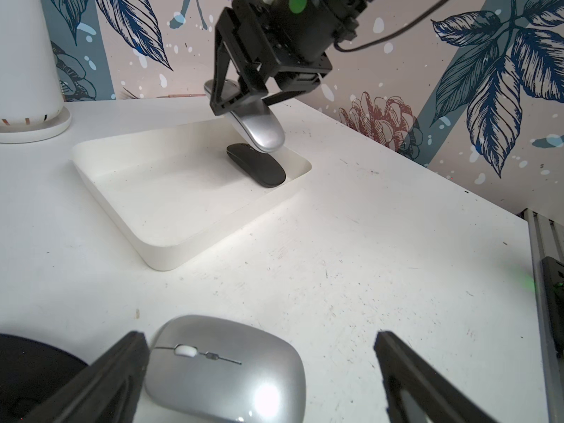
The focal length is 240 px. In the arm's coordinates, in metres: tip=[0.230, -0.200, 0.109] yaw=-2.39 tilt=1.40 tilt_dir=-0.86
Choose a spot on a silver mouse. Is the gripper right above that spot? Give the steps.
Silver mouse: at (225, 369)
Spot straight below the gripper: (234, 409)
Error right in the picture: about -0.008 m
Error up in the picture: about 0.019 m
Picture right, in the arm's axes = (cos(yaw), sin(yaw)) = (cos(-2.39), sin(-2.39)) = (-0.731, -0.683)
Picture up, in the arm's axes = (-sin(yaw), cos(yaw)) = (0.683, -0.731)
Move = error right * picture right + error up * picture up = -0.008 * (-0.731, -0.683) + 0.019 * (0.683, -0.731) = (0.019, -0.008) m
New position = tip + move = (0.230, -0.200) + (0.019, -0.008) = (0.249, -0.208) m
Distance to move = sqrt(0.019^2 + (-0.008)^2) = 0.021 m
Lined up (within 0.02 m)? 0.021 >= 0.02, so no
